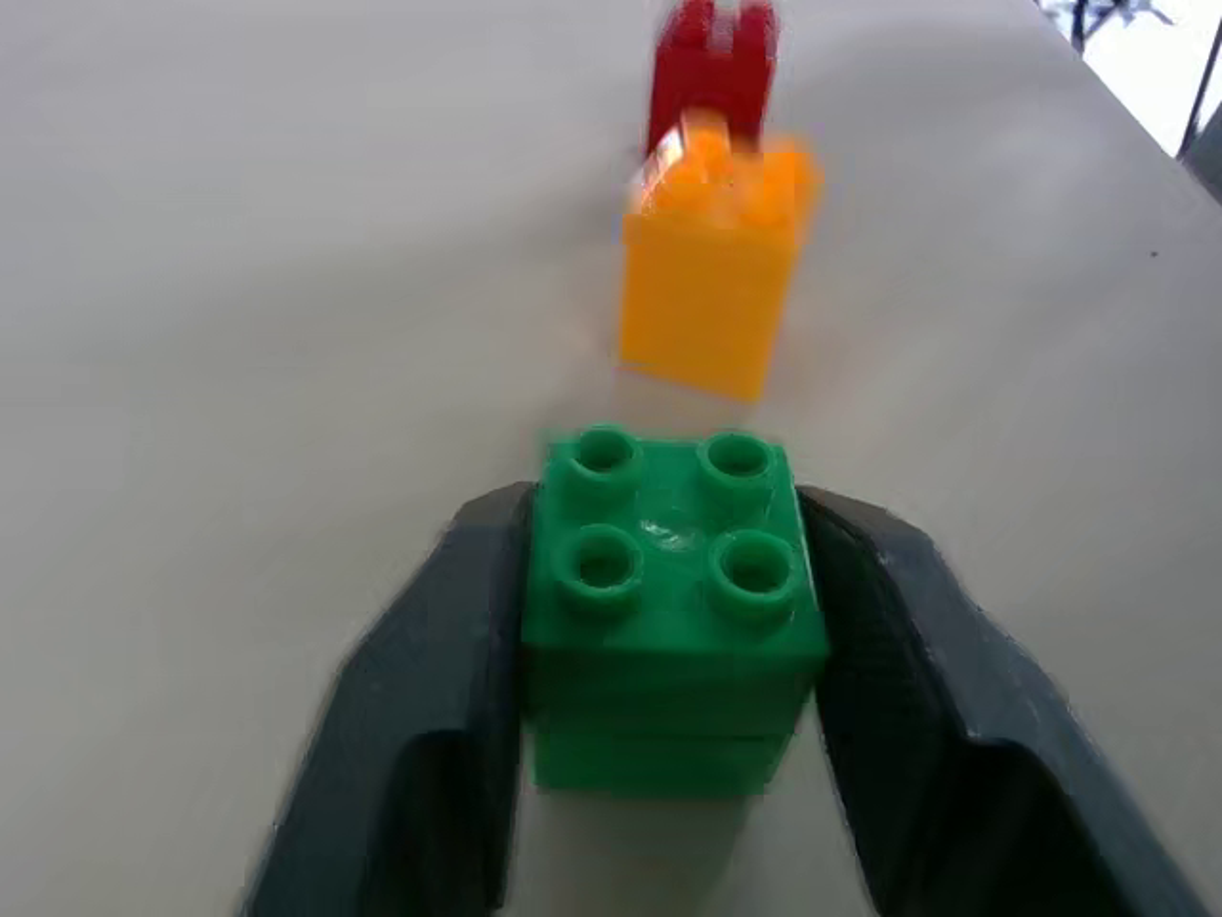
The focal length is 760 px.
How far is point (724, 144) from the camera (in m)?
0.15
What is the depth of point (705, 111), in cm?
18.8
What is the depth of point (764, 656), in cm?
7.8
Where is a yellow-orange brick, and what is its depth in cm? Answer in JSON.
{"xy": [715, 220], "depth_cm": 12.8}
